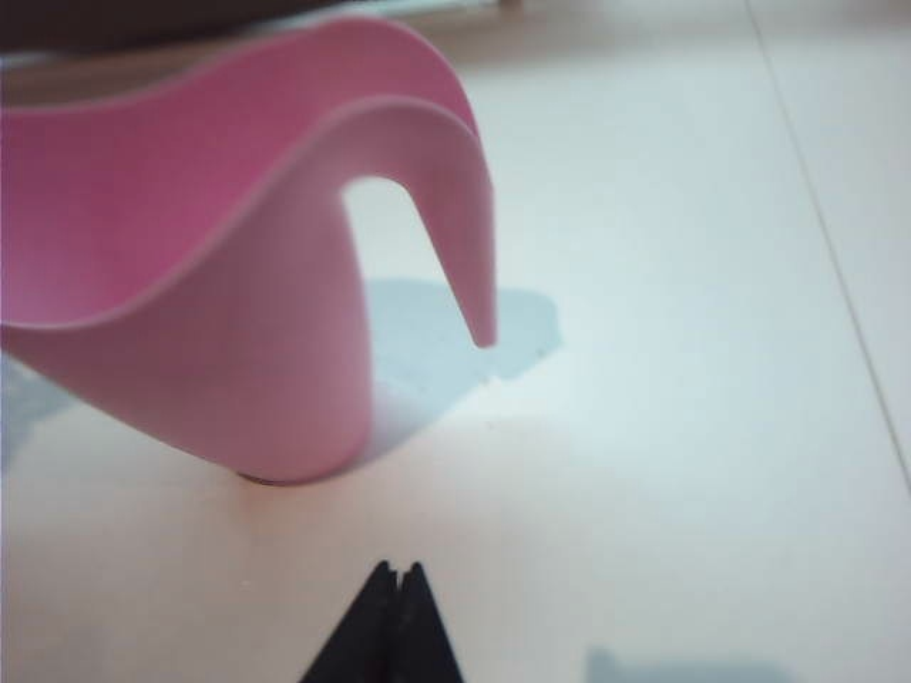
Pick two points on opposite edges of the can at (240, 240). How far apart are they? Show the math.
Real size ≈ 21.1 cm
Opposite edges: (196, 67), (302, 481)
Size in pixels = √((302 - 196)² + (481 - 67)²) = 427 px
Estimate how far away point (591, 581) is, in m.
0.31
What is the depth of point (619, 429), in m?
0.35
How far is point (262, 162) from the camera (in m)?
0.29
